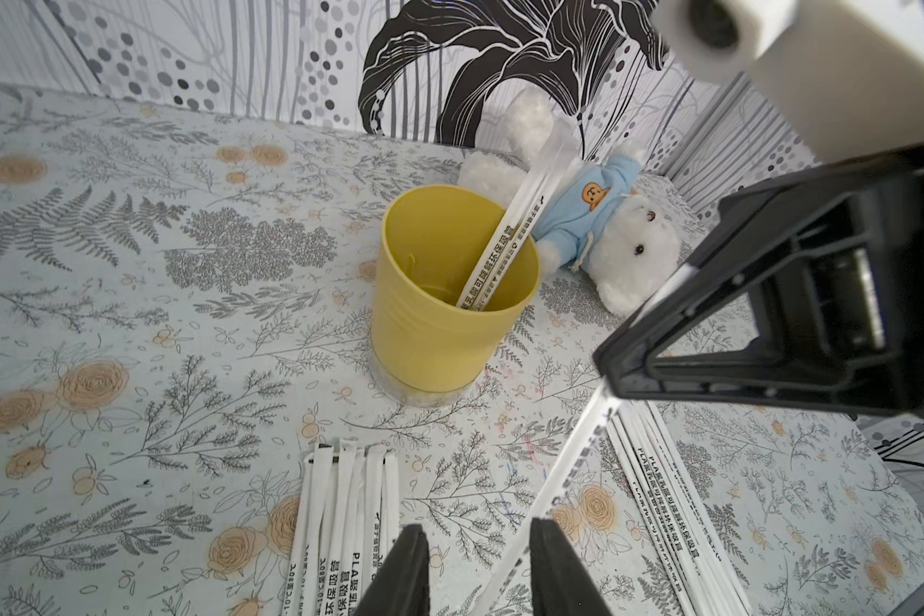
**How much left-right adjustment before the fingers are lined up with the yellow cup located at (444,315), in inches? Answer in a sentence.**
The off-center distance of the yellow cup located at (444,315) from the gripper centerline is 0.7 inches left.

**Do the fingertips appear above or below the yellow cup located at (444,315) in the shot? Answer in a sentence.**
In the shot, the fingertips are below the yellow cup located at (444,315).

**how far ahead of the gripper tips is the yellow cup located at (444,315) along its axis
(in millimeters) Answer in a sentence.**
The axial distance from the jaws to the yellow cup located at (444,315) is 142 millimeters.

